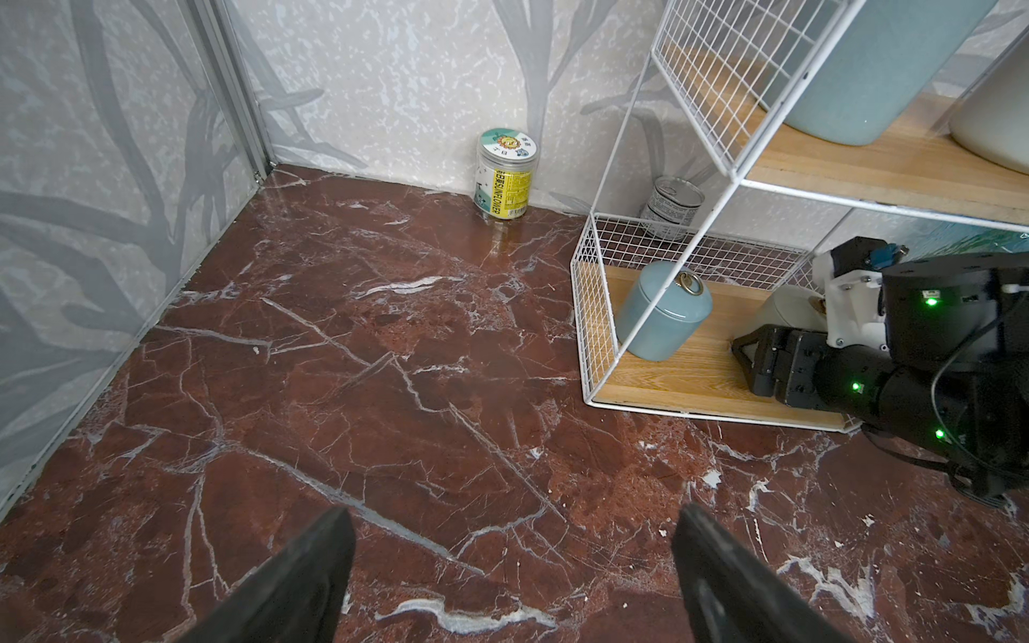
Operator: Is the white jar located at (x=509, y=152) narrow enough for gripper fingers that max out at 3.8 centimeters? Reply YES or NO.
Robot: NO
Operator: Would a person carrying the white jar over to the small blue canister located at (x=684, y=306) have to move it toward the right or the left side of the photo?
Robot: right
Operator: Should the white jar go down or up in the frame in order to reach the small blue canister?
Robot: down
